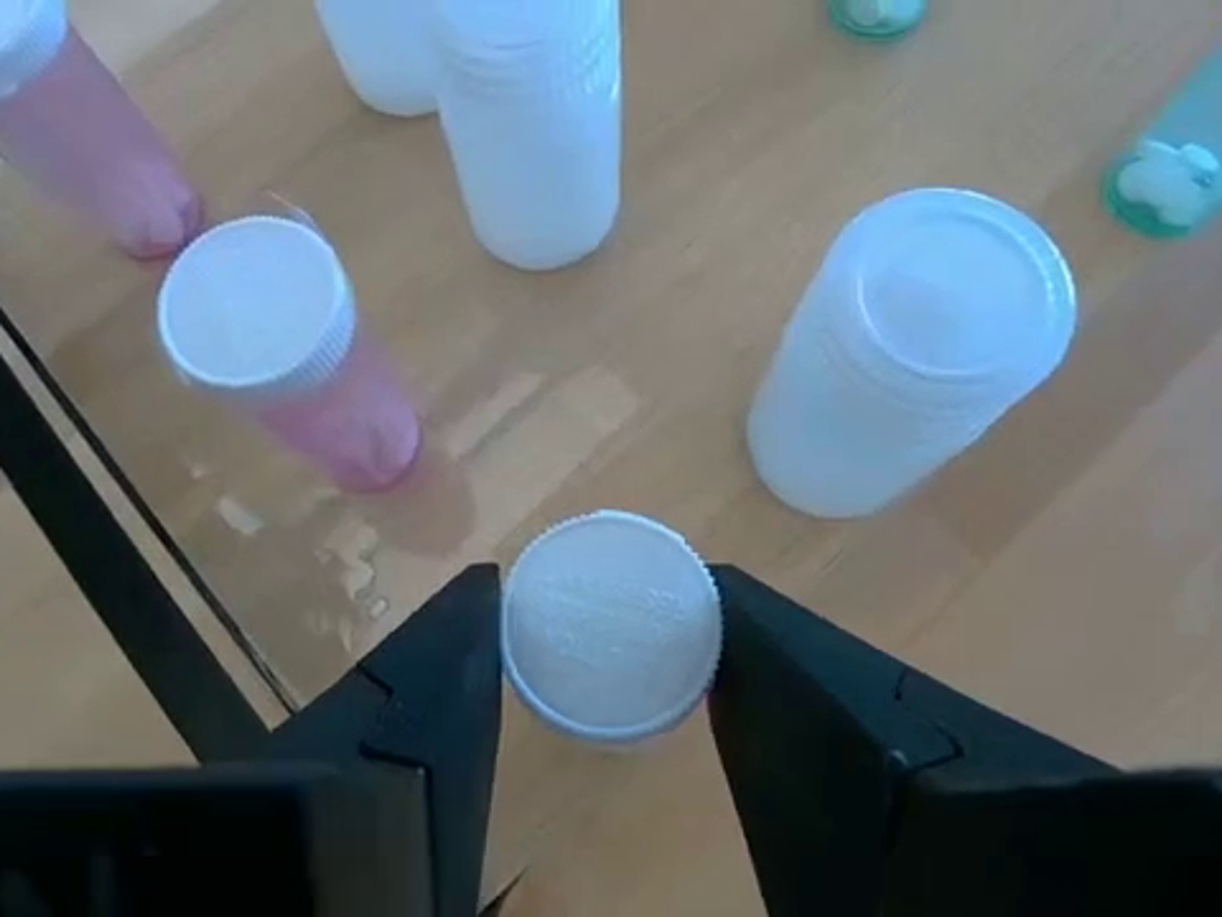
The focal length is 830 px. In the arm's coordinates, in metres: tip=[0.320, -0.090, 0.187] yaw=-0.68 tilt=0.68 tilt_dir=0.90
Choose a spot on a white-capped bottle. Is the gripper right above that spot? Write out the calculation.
White-capped bottle: at (612, 625)
Where the gripper would land: (601, 610)
Error right in the picture ≈ 0.000 m
Error up in the picture ≈ -0.004 m
Picture right, in the arm's axes = (cos(yaw), sin(yaw)) = (cos(-0.68), sin(-0.68)) = (0.778, -0.629)
Picture up, in the arm's axes = (-sin(yaw), cos(yaw)) = (0.629, 0.778)
Move = error right × picture right + error up × picture up = 0.000 × (0.778, -0.629) + (-0.004) × (0.629, 0.778) = (-0.003, -0.003) m
New position = tip + move = (0.320, -0.090) + (-0.003, -0.003) = (0.317, -0.093) m
Length of the move = √((-0.003)² + (-0.003)²) = 0.004 m
Lined up (within 0.02 m)? 0.004 < 0.02, so yes
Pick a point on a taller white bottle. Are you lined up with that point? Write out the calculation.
Taller white bottle: at (530, 115)
Where the gripper would land: (601, 610)
Error right in the picture ≈ -0.008 m
Error up in the picture ≈ 0.082 m
Picture right, in the arm's axes = (cos(yaw), sin(yaw)) = (cos(-0.68), sin(-0.68)) = (0.778, -0.629)
Picture up, in the arm's axes = (-sin(yaw), cos(yaw)) = (0.629, 0.778)
Move = error right × picture right + error up × picture up = -0.008 × (0.778, -0.629) + 0.082 × (0.629, 0.778) = (0.045, 0.069) m
New position = tip + move = (0.320, -0.090) + (0.045, 0.069) = (0.365, -0.021) m
Length of the move = √(0.045² + 0.069²) = 0.082 m
Lined up (within 0.02 m)? 0.082 ≥ 0.02, so no
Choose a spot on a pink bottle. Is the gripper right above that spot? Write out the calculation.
Pink bottle: at (294, 352)
Where the gripper would land: (601, 610)
Error right in the picture ≈ -0.041 m
Error up in the picture ≈ 0.033 m
Picture right, in the arm's axes = (cos(yaw), sin(yaw)) = (cos(-0.68), sin(-0.68)) = (0.778, -0.629)
Picture up, in the arm's axes = (-sin(yaw), cos(yaw)) = (0.629, 0.778)
Move = error right × picture right + error up × picture up = -0.041 × (0.778, -0.629) + 0.033 × (0.629, 0.778) = (-0.011, 0.051) m
New position = tip + move = (0.320, -0.090) + (-0.011, 0.051) = (0.309, -0.039) m
Length of the move = √((-0.011)² + 0.051²) = 0.052 m
Lined up (within 0.02 m)? 0.052 ≥ 0.02, so no
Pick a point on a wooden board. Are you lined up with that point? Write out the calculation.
Wooden board: at (1129, 587)
Where the gripper would land: (601, 610)
Error right in the picture ≈ 0.199 m
Error up in the picture ≈ 0.035 m
Picture right, in the arm's axes = (cos(yaw), sin(yaw)) = (cos(-0.68), sin(-0.68)) = (0.778, -0.629)
Picture up, in the arm's axes = (-sin(yaw), cos(yaw)) = (0.629, 0.778)
Move = error right × picture right + error up × picture up = 0.199 × (0.778, -0.629) + 0.035 × (0.629, 0.778) = (0.177, -0.098) m
New position = tip + move = (0.320, -0.090) + (0.177, -0.098) = (0.497, -0.188) m
Length of the move = √(0.177² + (-0.098)²) = 0.202 m
Lined up (within 0.02 m)? 0.202 ≥ 0.02, so no
